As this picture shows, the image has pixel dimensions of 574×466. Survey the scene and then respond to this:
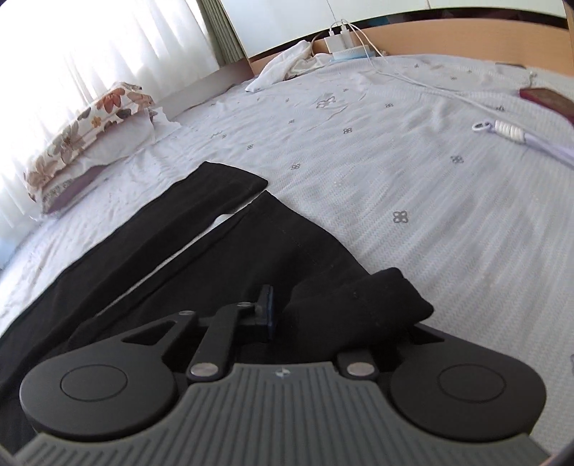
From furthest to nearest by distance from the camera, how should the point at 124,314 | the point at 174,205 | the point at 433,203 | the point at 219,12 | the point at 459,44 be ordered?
the point at 219,12 > the point at 459,44 > the point at 174,205 > the point at 124,314 > the point at 433,203

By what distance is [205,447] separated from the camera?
3.3 centimetres

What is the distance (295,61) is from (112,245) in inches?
32.92

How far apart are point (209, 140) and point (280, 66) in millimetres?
486

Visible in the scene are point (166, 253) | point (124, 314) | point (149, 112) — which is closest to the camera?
point (124, 314)

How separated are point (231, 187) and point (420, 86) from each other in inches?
12.73

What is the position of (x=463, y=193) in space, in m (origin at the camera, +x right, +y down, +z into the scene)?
(0.127, -0.025, 0.158)

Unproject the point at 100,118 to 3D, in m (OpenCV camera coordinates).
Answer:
(-0.775, -0.461, 0.852)

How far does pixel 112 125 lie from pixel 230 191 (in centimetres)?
97.6

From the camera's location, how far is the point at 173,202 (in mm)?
356

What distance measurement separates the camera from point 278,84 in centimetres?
75.7

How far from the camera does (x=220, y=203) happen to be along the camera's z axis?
0.283 meters

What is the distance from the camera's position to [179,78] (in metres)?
1.343

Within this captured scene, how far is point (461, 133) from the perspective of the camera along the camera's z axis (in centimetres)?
20.6

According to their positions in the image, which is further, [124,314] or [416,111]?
[416,111]

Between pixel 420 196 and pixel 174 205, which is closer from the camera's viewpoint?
pixel 420 196

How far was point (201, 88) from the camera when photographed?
144.4 cm

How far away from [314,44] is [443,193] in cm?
97.4

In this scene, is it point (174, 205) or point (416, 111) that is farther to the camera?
point (174, 205)

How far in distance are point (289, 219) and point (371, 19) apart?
2.626 feet

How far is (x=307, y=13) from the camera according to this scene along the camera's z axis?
2.533 feet

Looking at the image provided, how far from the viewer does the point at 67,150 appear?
816 millimetres

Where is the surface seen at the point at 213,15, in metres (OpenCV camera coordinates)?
(-0.436, -1.296, 1.196)
